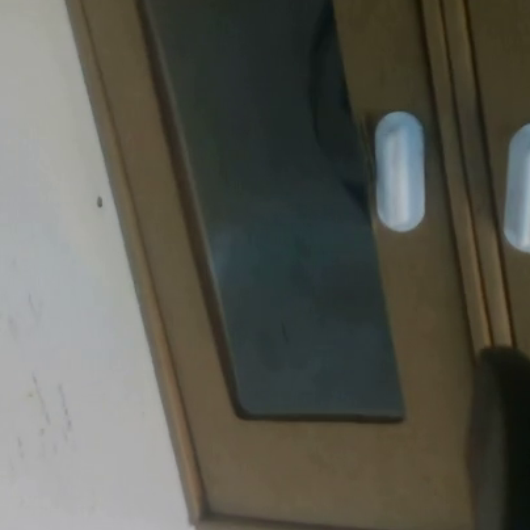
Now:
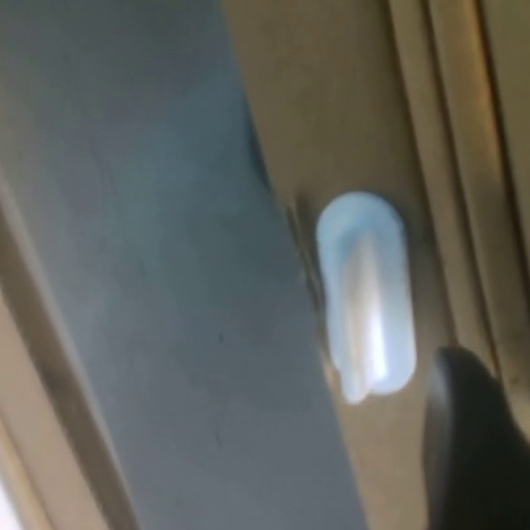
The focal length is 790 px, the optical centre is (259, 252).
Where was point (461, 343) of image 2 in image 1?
[450, 194]
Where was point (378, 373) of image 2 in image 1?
[403, 218]
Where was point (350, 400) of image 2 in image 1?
[387, 236]
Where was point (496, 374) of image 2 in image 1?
[469, 209]
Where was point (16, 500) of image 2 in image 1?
[148, 350]
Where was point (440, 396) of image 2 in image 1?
on the gripper
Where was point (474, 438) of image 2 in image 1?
on the gripper
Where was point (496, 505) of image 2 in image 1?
on the gripper
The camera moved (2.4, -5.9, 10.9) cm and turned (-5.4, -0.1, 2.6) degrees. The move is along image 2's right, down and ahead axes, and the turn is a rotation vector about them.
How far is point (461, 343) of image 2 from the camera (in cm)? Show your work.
Same point in image 1: (450, 194)
Lens distortion: small
With the camera's turn undone = (450, 194) rotated by (5.4, 0.1, -2.6) degrees = (449, 110)
Parallax in y = 110 - 343 = -233 px
Pixels from centre = 110 - 252 = -142 px
Depth = (focal length × move down - pixels from centre × move ahead) / parallax = (790 × (-5.9) - (-142) × 10.9) / (-233) = (-4661 - (-1547.8)) / (-233) = -3113.2 / (-233) = 13.4 cm
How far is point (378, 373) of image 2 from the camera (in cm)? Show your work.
Same point in image 1: (403, 218)
Lens distortion: small
With the camera's turn undone = (403, 218) rotated by (5.4, 0.1, -2.6) degrees = (402, 136)
Parallax in y = 136 - 373 = -237 px
Pixels from centre = 136 - 252 = -116 px
Depth = (focal length × move down - pixels from centre × move ahead) / parallax = (790 × (-5.9) - (-116) × 10.9) / (-237) = (-4661 - (-1264.4)) / (-237) = -3396.6 / (-237) = 14.3 cm
